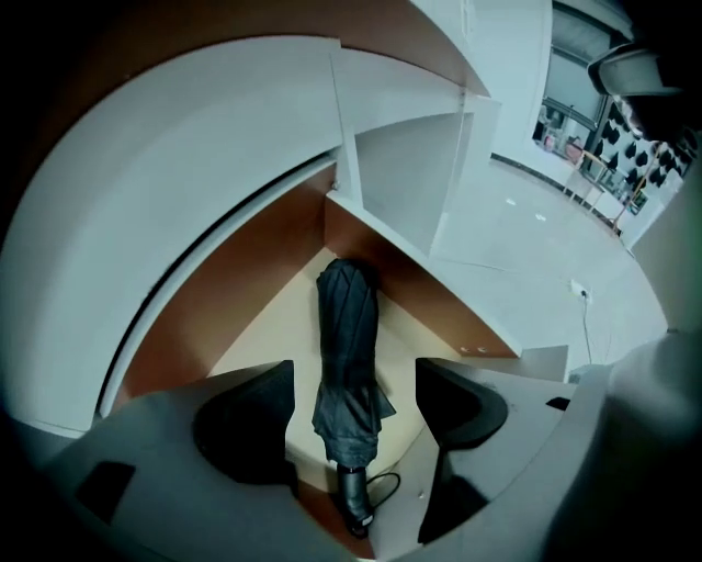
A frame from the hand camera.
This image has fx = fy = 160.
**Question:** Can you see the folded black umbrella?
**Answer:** Yes

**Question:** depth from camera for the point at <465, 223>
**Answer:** 929 mm

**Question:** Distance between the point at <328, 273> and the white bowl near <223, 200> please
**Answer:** Not in the image

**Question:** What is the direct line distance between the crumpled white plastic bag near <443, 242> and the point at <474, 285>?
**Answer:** Not in view

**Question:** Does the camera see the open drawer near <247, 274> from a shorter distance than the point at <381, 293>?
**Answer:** Yes

